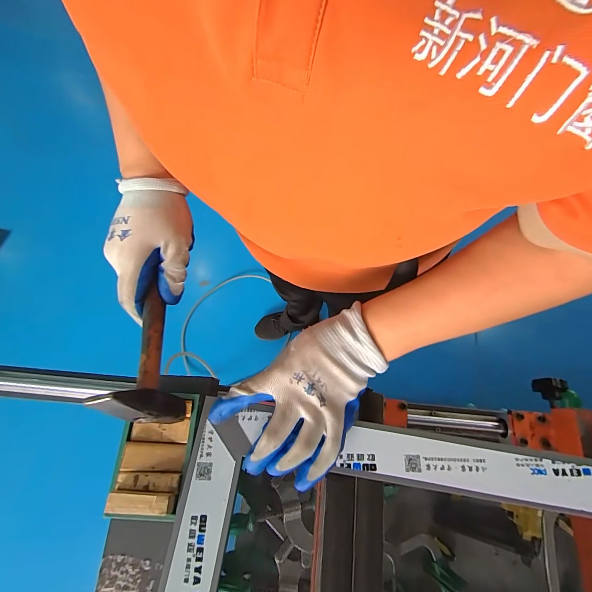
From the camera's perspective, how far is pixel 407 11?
0.118 m

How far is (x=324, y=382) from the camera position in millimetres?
292

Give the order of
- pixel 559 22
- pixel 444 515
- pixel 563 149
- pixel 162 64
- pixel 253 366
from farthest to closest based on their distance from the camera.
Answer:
pixel 253 366 → pixel 444 515 → pixel 162 64 → pixel 563 149 → pixel 559 22

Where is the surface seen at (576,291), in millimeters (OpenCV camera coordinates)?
(225, -4, 250)

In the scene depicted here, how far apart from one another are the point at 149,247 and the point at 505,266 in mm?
308

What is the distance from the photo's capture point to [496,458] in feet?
0.999

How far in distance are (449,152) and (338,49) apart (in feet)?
0.219

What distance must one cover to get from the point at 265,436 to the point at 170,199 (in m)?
0.234

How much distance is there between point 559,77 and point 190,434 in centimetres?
43.7

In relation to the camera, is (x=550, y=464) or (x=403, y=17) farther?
(x=550, y=464)

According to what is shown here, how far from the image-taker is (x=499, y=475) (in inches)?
11.66

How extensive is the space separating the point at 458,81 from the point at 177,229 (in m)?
0.245

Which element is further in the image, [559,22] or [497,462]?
[497,462]

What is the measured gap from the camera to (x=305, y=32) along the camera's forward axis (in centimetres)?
13.5

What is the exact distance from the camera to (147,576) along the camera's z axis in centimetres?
35.9

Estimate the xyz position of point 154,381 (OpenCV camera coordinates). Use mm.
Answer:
(-122, 74, 268)

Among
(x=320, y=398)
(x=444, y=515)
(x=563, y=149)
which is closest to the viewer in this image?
(x=563, y=149)

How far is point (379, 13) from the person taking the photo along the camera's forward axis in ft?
0.402

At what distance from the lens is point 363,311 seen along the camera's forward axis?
0.304 m

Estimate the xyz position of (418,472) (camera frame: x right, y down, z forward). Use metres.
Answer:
(0.118, 0.170, 0.299)

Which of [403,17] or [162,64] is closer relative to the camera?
[403,17]

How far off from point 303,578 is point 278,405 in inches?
18.89

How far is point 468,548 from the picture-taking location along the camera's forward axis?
67.7cm
